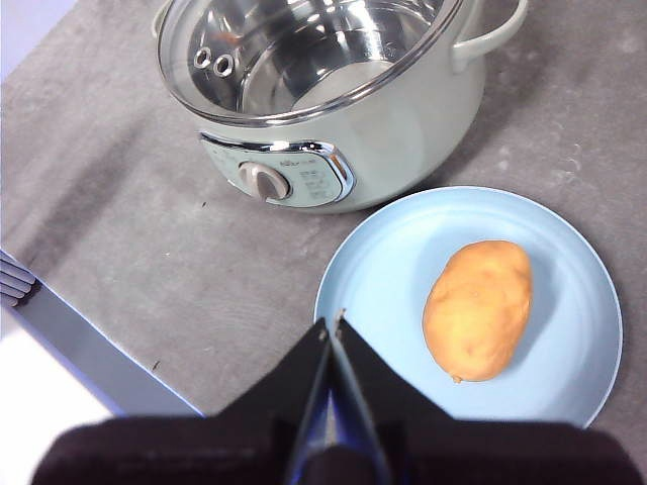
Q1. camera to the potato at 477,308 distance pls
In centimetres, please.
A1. ~27.2 centimetres

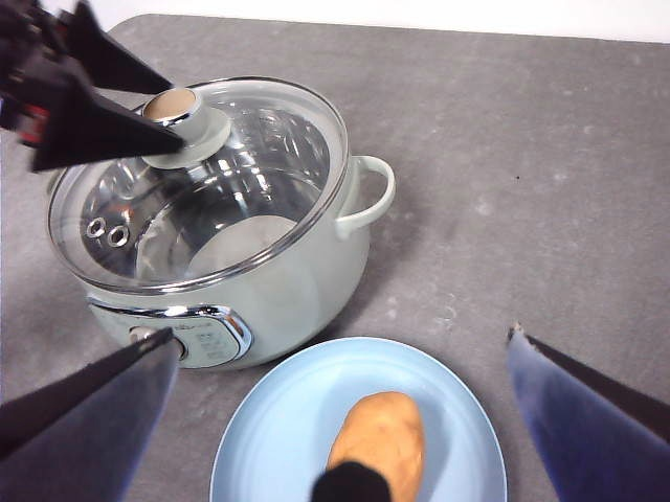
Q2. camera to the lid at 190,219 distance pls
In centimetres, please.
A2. ~46.9 centimetres

